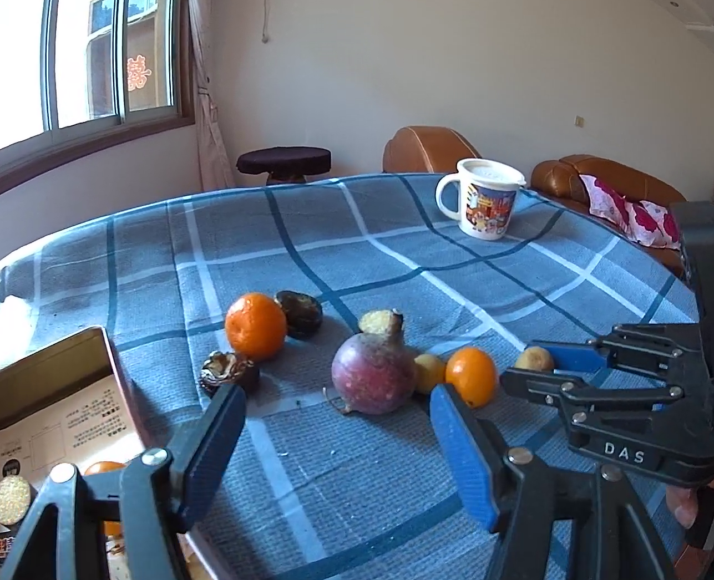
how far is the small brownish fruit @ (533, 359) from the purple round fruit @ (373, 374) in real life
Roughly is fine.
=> ~10 cm
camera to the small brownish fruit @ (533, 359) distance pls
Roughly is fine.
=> Depth: 18 cm.
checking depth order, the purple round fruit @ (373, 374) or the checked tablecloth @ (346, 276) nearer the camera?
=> Going with the purple round fruit.
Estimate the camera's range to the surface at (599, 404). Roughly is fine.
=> Looks like 12 cm.
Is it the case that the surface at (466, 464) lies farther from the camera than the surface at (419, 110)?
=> no
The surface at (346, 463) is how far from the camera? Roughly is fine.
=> 17 cm or so.
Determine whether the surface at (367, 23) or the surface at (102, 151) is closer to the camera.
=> Going with the surface at (102, 151).
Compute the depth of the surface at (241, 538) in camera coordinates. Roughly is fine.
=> The depth is 12 cm.
